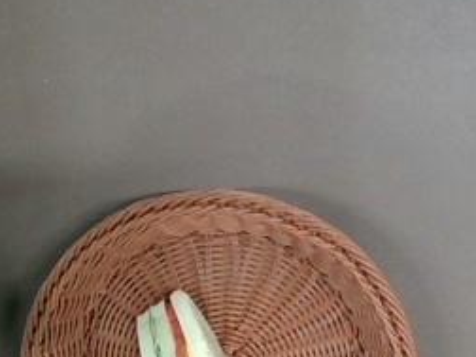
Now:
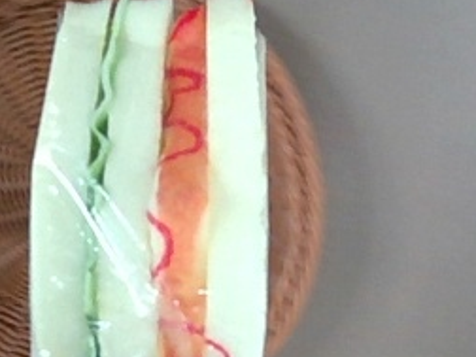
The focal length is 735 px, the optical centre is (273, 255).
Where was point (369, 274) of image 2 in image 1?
[451, 351]
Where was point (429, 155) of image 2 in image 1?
[461, 249]
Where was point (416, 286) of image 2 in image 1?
out of view
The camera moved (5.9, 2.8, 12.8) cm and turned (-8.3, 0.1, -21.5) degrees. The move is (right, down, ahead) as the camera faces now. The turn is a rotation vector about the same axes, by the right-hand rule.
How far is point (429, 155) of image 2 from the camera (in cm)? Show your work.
Match in image 1: (461, 249)
Lens distortion: small
Without the rotation = (461, 249) rotated by (8.3, -0.1, 21.5) degrees = (469, 214)
Parallax in y = 214 − 155 = 59 px
Pixels from centre = 214 − 255 = -41 px
Depth = (focal length × move down − pixels from centre × move ahead) / parallax = (735 × 2.8 − (-41) × 12.8) / 59 = (2058 − (-524.8)) / 59 = 2582.8 / 59 = 43.8 cm
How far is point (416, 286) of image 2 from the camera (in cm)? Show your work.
Match in image 1: out of view, so can't triangulate
Depth by eye ≈ 46.7 cm
